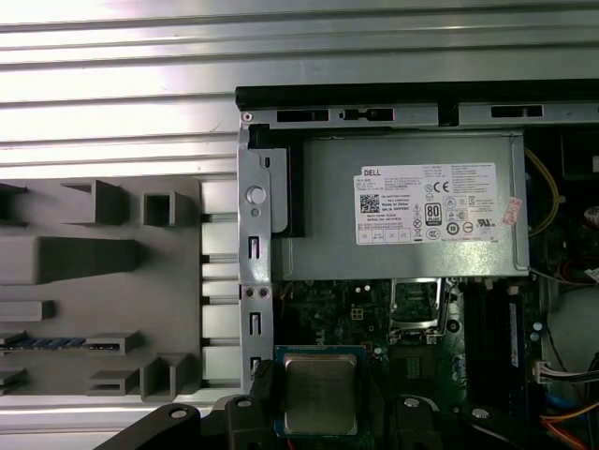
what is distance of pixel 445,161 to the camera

20.0 centimetres.

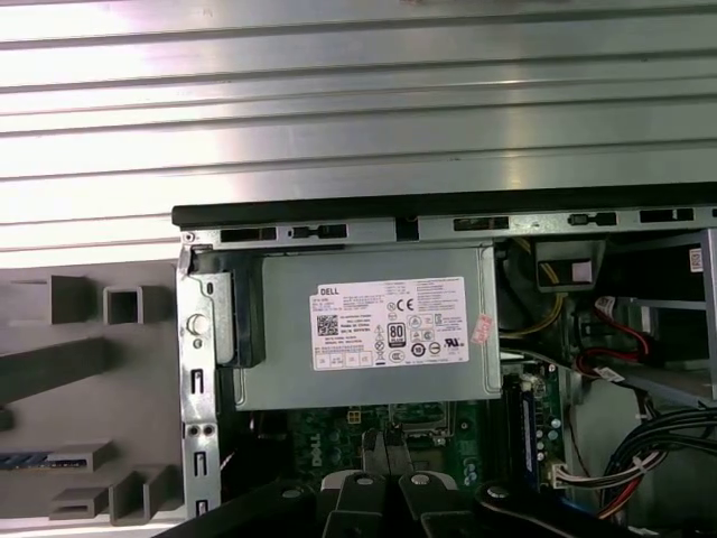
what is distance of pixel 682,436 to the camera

28.9 centimetres.

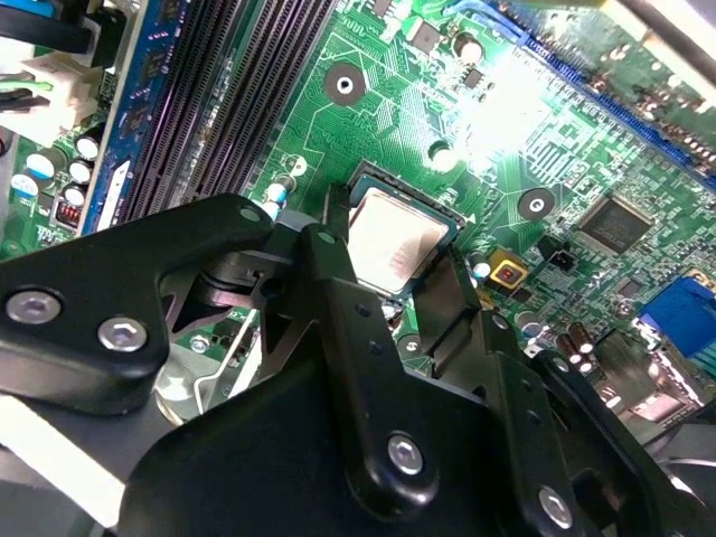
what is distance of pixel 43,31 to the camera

9.2 centimetres.

